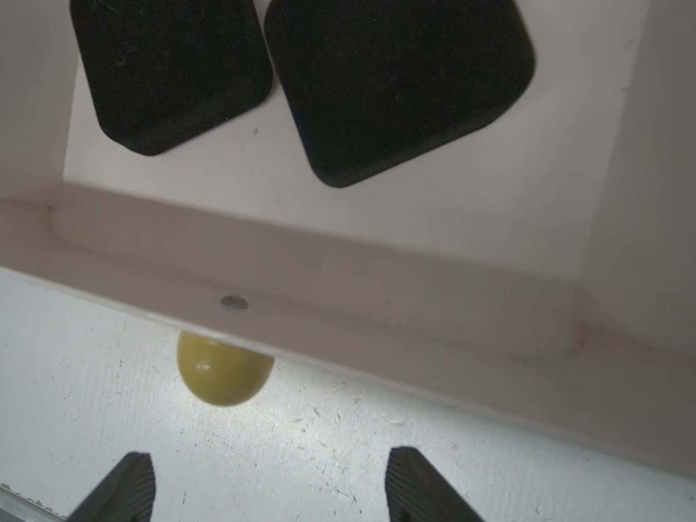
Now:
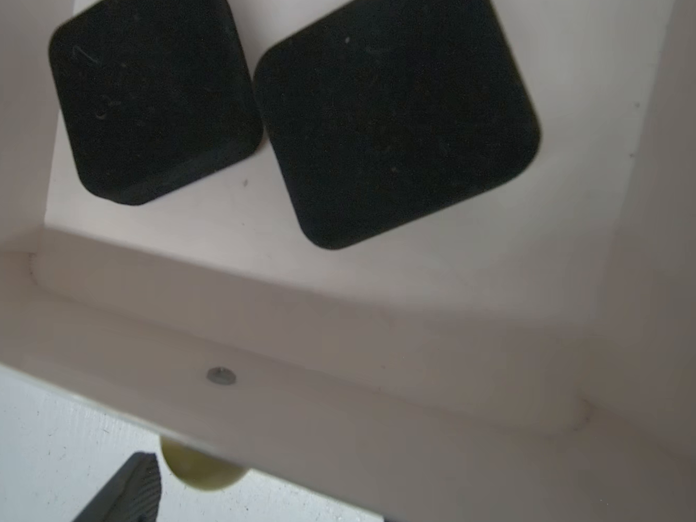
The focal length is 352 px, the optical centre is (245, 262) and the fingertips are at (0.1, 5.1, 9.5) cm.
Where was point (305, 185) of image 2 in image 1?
[313, 116]
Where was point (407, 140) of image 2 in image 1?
[409, 69]
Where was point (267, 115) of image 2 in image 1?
[277, 54]
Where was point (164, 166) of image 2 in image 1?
[180, 109]
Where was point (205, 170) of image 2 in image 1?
[217, 117]
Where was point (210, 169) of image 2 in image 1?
[223, 116]
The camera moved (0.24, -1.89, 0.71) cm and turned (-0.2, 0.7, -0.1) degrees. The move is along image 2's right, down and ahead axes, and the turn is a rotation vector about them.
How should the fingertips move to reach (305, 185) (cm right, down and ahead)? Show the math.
Same point in image 1: (313, 116)
Lens distortion: small, but non-square pixels can throw off triangulation
Depth ≈ 10.2 cm
Right of the camera = (x - centre x) · depth / focal length = (305 - 245) · 10.2 / 352 = 1.7 cm
Down from the camera = (y - centre y) · depth / focal length = (185 - 262) · 10.2 / 352 = -2.2 cm
Offset = (right, down, depth) - fingertips = (1.7, -2.2, 10.2) - (0.1, 5.1, 9.5) = (1.6, -7.3, 0.7) cm
Would the fingertips close on that exact spot? no
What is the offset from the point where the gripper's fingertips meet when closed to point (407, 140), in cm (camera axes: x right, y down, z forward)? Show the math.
Same point in image 1: (409, 69)
Lens distortion: small, but non-square pixels can throw off triangulation
Depth ≈ 9.4 cm
Right of the camera ≈ 4.3 cm
Down from the camera ≈ -3.1 cm
Offset = (right, down, depth) - fingertips = (4.3, -3.1, 9.4) - (0.1, 5.1, 9.5) = (4.2, -8.2, -0.1) cm
Would the fingertips close on that exact spot? no
